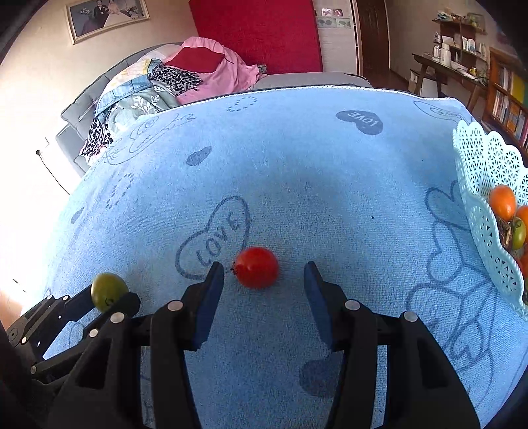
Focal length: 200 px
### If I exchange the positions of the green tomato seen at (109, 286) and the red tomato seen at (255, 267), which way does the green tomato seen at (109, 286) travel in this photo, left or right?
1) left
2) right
2

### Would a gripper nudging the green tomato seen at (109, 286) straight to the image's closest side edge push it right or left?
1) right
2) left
2

